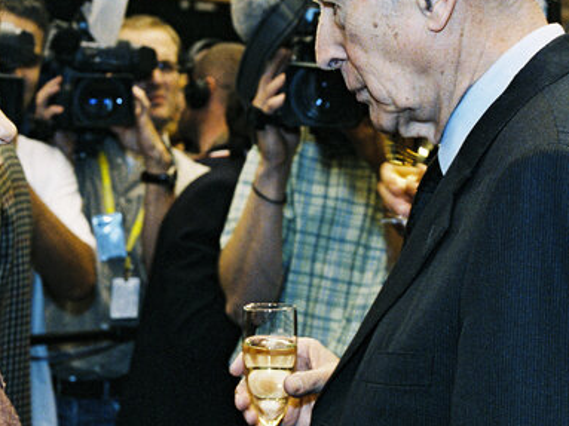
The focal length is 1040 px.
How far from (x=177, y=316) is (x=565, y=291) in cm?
147

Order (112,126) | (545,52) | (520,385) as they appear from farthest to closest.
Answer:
(112,126) → (545,52) → (520,385)

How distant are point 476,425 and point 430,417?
0.09 meters

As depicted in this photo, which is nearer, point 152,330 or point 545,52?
point 545,52

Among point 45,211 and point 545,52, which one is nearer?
point 545,52

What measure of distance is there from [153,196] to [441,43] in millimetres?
1635

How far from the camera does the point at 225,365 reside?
2.37 meters

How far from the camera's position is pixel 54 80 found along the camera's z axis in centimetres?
259

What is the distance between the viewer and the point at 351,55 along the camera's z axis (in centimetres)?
129

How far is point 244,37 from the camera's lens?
250 centimetres

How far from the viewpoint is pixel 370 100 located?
52.2 inches

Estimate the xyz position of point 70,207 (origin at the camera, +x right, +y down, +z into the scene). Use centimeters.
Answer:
(-54, -2, 260)

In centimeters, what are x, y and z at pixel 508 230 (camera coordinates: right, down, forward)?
(21, 2, 103)

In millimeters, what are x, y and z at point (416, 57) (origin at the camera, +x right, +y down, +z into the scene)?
(151, -180, 1238)

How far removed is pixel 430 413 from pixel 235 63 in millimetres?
2553

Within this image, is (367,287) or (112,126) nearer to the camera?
(367,287)

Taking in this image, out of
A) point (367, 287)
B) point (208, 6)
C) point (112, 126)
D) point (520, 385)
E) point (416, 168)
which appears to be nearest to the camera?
point (520, 385)

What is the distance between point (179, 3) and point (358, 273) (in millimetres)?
3020

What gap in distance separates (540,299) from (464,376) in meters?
0.11

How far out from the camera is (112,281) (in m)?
2.74

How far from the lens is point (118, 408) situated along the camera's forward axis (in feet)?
8.80

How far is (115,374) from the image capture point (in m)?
2.68

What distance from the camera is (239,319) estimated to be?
2.28 metres
